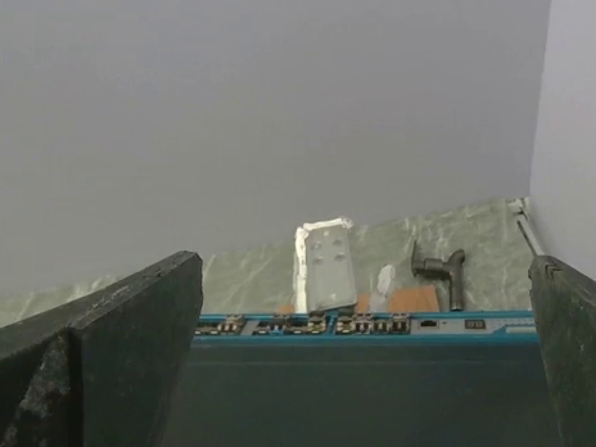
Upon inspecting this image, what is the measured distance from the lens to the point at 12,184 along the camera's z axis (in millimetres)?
806

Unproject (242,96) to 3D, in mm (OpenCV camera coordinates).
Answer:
(-69, -163, 729)

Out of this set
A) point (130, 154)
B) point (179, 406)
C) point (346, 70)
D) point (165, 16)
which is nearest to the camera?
point (179, 406)

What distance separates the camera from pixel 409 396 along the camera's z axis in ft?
1.395

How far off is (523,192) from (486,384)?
0.541 m

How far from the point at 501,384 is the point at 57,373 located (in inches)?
14.83

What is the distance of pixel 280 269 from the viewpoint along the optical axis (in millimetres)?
865

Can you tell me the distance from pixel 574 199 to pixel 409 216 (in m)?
0.268

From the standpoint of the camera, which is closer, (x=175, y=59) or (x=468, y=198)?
(x=175, y=59)

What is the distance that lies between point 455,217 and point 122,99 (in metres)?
0.507

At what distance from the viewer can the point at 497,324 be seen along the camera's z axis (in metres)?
0.410

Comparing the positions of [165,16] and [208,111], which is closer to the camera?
[165,16]

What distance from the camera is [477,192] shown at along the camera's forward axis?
0.861 metres

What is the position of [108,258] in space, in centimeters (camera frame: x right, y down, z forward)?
(-28.3, 5.2, 90.6)

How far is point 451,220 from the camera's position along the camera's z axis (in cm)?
86.0

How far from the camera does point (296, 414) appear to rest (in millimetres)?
453

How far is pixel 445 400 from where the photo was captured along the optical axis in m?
0.420

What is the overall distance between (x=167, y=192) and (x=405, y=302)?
370mm

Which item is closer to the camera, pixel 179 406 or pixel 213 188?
pixel 179 406

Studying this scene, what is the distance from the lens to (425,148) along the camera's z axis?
0.797m

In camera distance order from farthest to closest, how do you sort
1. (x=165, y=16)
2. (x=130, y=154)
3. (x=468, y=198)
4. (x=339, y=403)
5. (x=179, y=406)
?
(x=468, y=198)
(x=130, y=154)
(x=165, y=16)
(x=179, y=406)
(x=339, y=403)

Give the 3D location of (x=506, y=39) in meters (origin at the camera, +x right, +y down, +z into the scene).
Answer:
(0.270, -0.240, 0.681)

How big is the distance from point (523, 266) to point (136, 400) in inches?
29.34
